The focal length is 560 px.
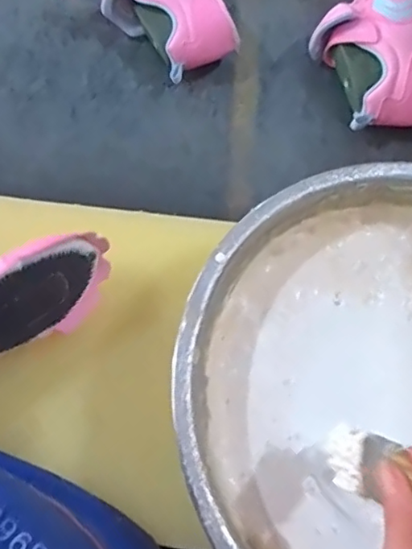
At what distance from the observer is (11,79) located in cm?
60.3

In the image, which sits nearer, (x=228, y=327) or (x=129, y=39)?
(x=228, y=327)

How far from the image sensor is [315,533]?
1.402 feet

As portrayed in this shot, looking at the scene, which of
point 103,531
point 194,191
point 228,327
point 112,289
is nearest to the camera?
point 103,531

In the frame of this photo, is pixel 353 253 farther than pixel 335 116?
No

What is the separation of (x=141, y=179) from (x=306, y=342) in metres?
0.24

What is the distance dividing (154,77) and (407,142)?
0.936 ft

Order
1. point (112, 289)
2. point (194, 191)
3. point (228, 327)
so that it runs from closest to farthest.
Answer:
1. point (228, 327)
2. point (112, 289)
3. point (194, 191)

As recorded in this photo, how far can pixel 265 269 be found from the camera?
1.530ft

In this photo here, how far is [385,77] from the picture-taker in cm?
57.3

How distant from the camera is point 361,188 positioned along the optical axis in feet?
1.50

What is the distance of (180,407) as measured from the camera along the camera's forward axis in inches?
15.35

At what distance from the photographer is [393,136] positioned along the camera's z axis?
625 mm

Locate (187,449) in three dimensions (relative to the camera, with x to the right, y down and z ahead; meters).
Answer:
(-0.014, 0.111, 0.383)

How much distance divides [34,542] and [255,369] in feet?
0.66

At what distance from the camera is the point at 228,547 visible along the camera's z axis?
0.37 metres

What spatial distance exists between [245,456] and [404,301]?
17.5 centimetres

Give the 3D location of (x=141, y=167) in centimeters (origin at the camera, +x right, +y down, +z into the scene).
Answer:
(-6.9, -11.4, 58.7)

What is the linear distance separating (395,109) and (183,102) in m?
0.22

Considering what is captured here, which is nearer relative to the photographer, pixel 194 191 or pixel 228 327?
pixel 228 327

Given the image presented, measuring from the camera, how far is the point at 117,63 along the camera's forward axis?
0.63 m

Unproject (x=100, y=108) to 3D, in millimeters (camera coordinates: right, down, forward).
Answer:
(-118, -186, 605)

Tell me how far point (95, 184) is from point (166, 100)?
0.13m
